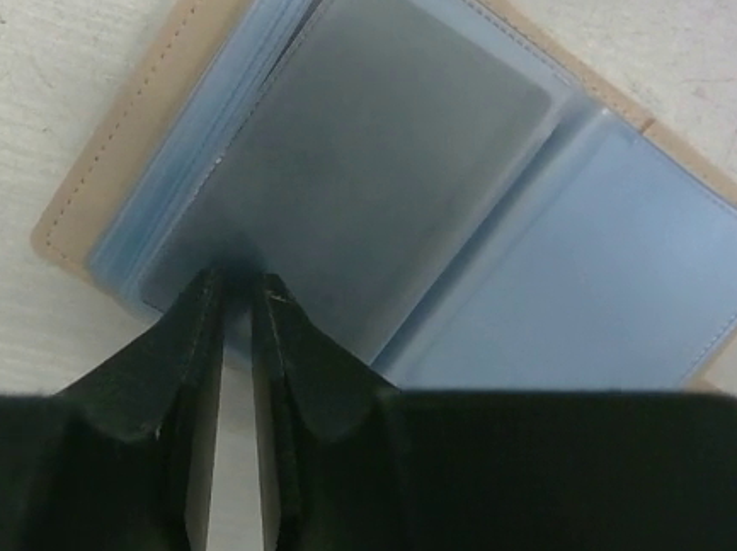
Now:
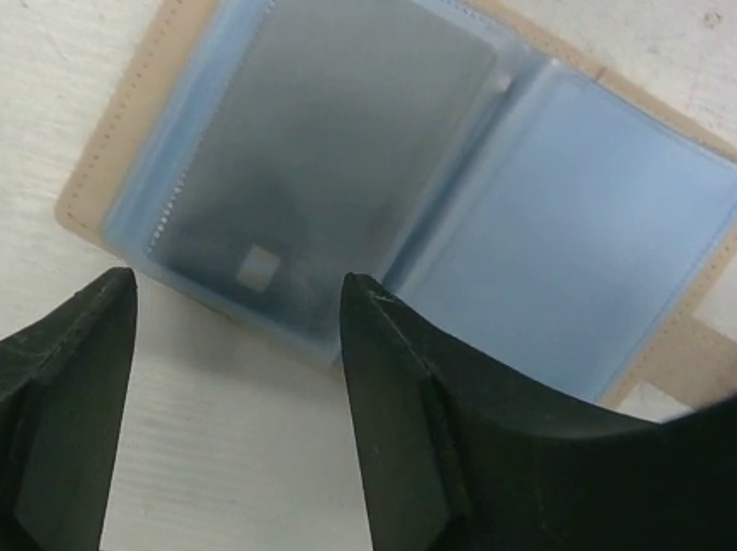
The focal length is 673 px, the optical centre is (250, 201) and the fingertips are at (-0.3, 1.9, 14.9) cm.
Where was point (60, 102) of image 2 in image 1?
[43, 137]
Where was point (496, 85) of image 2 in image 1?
[543, 132]
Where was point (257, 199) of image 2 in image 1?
[273, 235]
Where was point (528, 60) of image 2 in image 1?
[577, 107]
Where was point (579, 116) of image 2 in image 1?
[623, 171]
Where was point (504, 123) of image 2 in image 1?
[548, 174]
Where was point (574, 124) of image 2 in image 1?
[619, 179]
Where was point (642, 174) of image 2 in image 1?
[682, 232]
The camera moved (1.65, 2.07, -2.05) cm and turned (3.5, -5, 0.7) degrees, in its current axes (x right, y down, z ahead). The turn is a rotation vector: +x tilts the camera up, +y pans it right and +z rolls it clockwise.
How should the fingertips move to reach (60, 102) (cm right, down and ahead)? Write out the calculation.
Match in image 1: (43, 137)
Lens distortion: small
Without the rotation = (43, 137) rotated by (-3.5, 5, -0.7) degrees = (106, 181)
Shift in y = 181 - 102 = 79 px
Pixels from centre = 181 - 201 = -20 px
Depth = (focal length * move down - pixels from centre * move ahead) / shift = (673 * 2.07 - (-20) * (-2.05)) / 79 = (1393.11 - 41) / 79 = 1352.11 / 79 = 17.1 cm
Right of the camera = (x - centre x) * depth / focal length = (60 - 250) * 17.1 / 673 = -4.8 cm
Down from the camera = (y - centre y) * depth / focal length = (102 - 201) * 17.1 / 673 = -2.5 cm
Offset = (right, down, depth) - fingertips = (-4.8, -2.5, 17.1) - (-0.3, 1.9, 14.9) = (-4.5, -4.4, 2.2) cm
Between the fingers? no
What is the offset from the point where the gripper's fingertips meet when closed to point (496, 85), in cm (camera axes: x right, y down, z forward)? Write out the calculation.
Match in image 1: (543, 132)
Lens distortion: small
Without the rotation = (543, 132) rotated by (-3.5, 5, -0.7) degrees = (614, 167)
Shift in x = 614 - 496 = 118 px
Pixels from centre = 614 - 250 = 364 px
Depth = (focal length * move right - pixels from centre * move ahead) / shift = (673 * 1.65 - 364 * (-2.05)) / 118 = (1110.45 - (-746.2)) / 118 = 1856.65 / 118 = 15.7 cm
Right of the camera = (x - centre x) * depth / focal length = (496 - 250) * 15.7 / 673 = 5.7 cm
Down from the camera = (y - centre y) * depth / focal length = (85 - 201) * 15.7 / 673 = -2.7 cm
Offset = (right, down, depth) - fingertips = (5.7, -2.7, 15.7) - (-0.3, 1.9, 14.9) = (6.0, -4.6, 0.8) cm
Between the fingers? no
